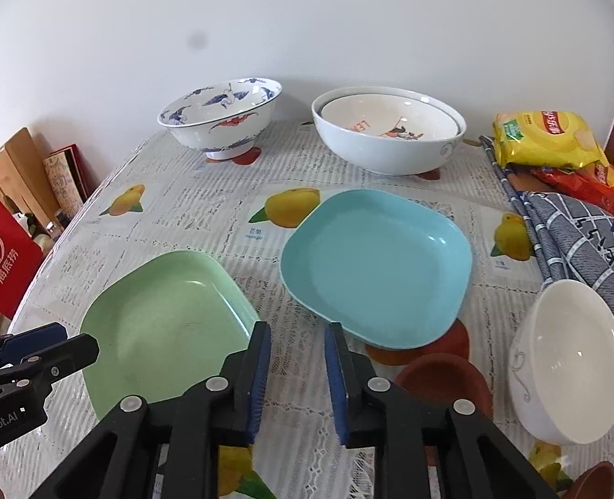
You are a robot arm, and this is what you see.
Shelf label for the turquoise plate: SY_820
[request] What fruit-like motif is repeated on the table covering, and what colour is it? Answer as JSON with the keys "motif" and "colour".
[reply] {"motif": "lemon", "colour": "yellow"}
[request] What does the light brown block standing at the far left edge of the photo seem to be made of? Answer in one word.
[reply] Wood
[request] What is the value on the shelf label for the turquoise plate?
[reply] The shelf label for the turquoise plate is SY_820.
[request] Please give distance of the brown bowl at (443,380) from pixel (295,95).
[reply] I get 0.451 m.
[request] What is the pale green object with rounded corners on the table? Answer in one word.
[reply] Plate
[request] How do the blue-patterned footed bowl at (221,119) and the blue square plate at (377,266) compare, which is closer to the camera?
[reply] I'd say the blue square plate.
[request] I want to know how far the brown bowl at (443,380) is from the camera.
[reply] About 0.153 m.
